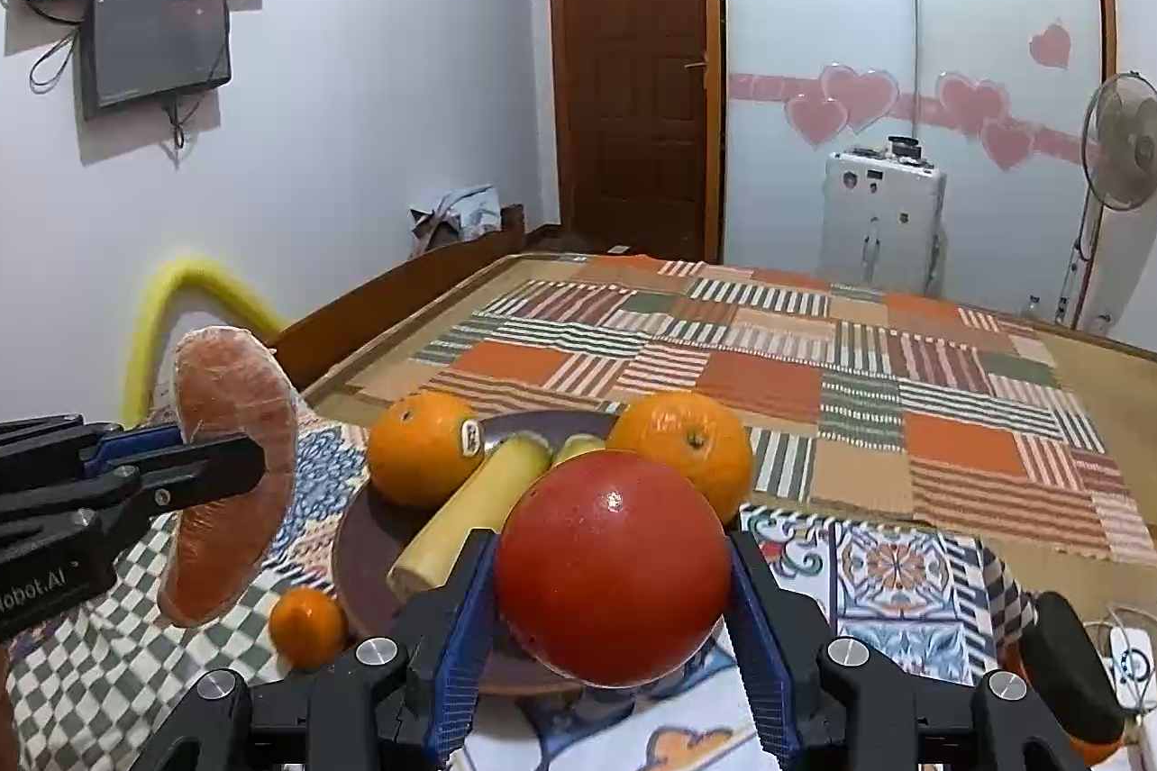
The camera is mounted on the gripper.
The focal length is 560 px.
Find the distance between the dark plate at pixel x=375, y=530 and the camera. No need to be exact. about 260 millimeters
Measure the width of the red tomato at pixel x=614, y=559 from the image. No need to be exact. about 44 millimeters
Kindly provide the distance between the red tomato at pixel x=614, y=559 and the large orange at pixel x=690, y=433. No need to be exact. about 141 millimeters
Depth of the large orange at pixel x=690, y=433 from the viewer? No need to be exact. about 228 millimeters
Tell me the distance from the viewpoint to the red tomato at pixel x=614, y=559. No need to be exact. about 92 millimeters
